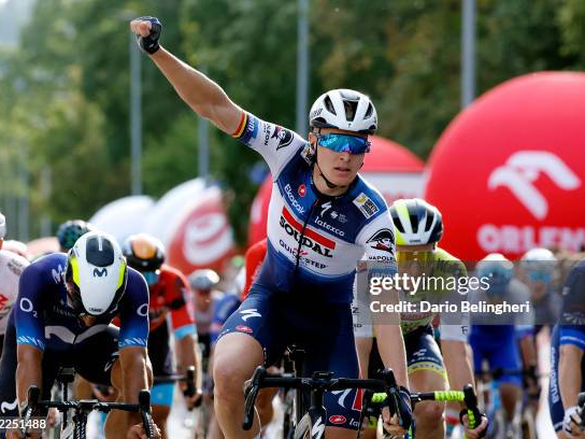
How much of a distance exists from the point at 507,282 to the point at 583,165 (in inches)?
556

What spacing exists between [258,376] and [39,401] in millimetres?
1974

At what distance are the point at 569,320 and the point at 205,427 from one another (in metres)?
12.7

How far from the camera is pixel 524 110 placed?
3824cm

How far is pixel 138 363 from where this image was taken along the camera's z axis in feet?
50.0

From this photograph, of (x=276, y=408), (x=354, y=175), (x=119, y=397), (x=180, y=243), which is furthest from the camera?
(x=180, y=243)

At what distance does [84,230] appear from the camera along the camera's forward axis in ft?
74.3

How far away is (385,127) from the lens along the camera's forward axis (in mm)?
69934

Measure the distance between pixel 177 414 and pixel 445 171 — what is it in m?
4.80

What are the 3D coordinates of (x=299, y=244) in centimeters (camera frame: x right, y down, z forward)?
(3, 12, 1390)

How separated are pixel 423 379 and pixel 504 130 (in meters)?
20.5

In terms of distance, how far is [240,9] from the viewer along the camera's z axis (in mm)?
79753

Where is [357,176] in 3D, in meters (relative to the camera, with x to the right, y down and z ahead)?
(0.31, -0.20, 13.94)

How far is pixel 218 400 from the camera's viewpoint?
13.4 meters

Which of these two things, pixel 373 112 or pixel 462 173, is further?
pixel 462 173

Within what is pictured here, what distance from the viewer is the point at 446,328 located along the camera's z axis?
18467 millimetres

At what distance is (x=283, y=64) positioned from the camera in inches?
3113

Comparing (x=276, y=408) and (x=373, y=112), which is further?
(x=276, y=408)

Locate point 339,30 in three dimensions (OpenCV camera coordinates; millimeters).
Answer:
(1154, -4657, 73248)

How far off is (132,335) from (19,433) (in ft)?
4.40

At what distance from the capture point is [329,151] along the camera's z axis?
13476 millimetres

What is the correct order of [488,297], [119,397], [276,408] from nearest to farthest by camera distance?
1. [119,397]
2. [488,297]
3. [276,408]
